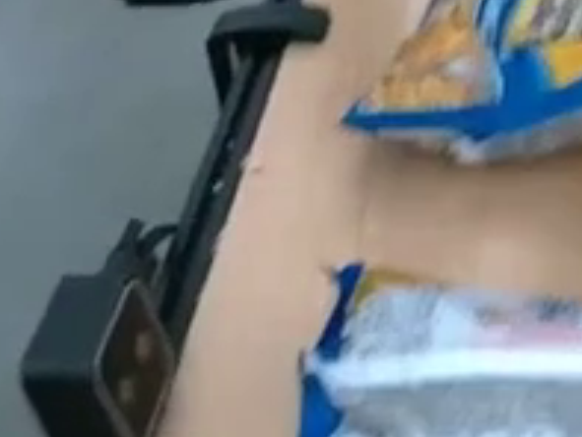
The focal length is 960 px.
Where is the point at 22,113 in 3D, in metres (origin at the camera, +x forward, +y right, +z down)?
(2.064, -0.582, -0.224)

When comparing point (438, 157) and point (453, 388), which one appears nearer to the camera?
point (453, 388)

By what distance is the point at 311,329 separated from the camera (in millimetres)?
339

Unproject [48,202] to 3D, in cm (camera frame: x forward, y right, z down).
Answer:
(180.1, -46.1, -3.0)

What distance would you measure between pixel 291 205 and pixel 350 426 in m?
0.13

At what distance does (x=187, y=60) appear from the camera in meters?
2.12

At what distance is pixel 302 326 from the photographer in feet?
1.12

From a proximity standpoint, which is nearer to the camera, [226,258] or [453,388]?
[453,388]

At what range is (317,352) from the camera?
299 mm

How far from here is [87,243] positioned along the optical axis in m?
1.68

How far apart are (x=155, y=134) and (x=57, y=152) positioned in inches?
7.90

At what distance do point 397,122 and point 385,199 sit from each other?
31 mm

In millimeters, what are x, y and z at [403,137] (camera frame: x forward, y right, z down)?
(398, 45, -32)

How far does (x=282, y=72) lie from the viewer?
0.48 m

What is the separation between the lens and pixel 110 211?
5.737 feet

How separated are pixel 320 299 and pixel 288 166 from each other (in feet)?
0.28

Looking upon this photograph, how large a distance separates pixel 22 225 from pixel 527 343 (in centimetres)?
159.9

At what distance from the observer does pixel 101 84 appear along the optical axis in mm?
2100

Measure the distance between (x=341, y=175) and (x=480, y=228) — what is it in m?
0.07

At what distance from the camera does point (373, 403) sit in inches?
10.65
